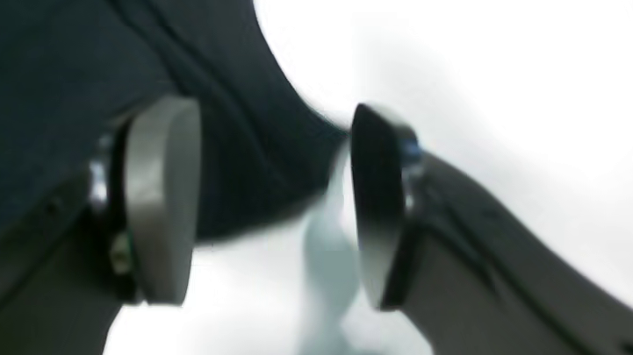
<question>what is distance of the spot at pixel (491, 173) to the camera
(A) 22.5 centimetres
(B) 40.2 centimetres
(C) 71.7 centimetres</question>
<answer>(A) 22.5 centimetres</answer>
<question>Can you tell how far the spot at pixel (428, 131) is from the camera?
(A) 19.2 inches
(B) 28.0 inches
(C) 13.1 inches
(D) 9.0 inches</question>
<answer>(D) 9.0 inches</answer>
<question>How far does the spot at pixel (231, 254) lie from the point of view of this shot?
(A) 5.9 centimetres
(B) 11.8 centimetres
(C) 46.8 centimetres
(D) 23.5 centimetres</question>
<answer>(D) 23.5 centimetres</answer>
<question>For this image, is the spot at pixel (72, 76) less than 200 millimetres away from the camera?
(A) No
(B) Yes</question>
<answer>(A) No</answer>
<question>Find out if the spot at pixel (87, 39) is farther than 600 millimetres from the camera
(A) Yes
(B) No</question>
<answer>(B) No</answer>
